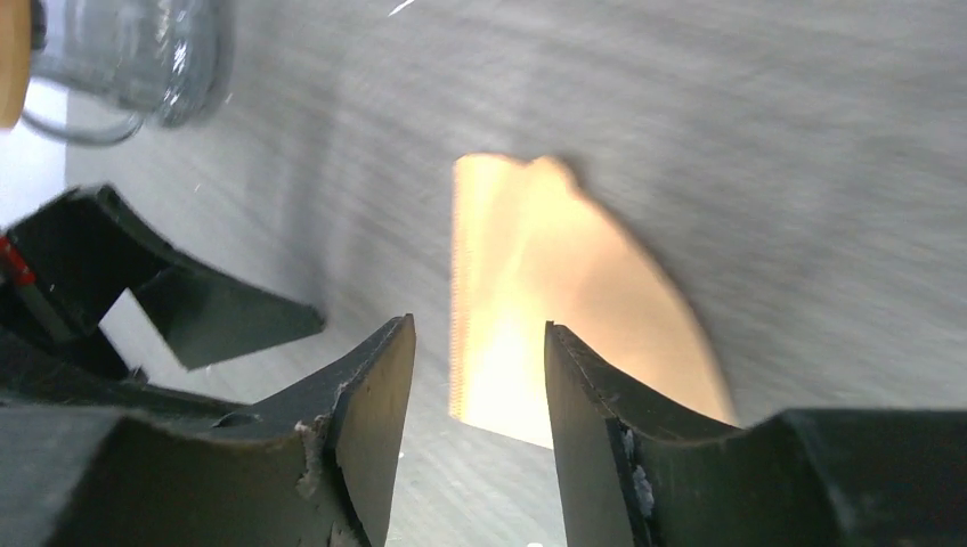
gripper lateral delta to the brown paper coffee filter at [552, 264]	2.8 cm right.
